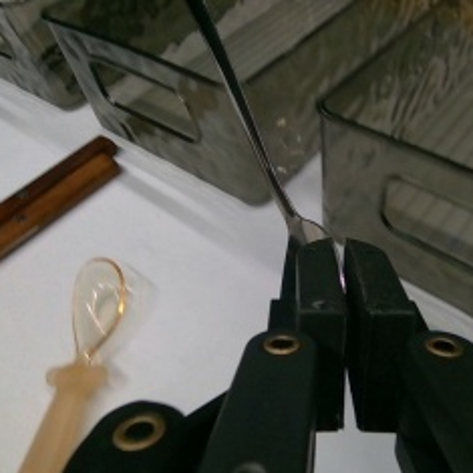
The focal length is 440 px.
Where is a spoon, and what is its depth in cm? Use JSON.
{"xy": [99, 298], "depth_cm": 21.5}
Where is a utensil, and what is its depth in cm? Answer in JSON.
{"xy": [55, 192], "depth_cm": 25.2}
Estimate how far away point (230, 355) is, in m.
0.19
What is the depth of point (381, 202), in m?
0.18
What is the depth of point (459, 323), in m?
0.19
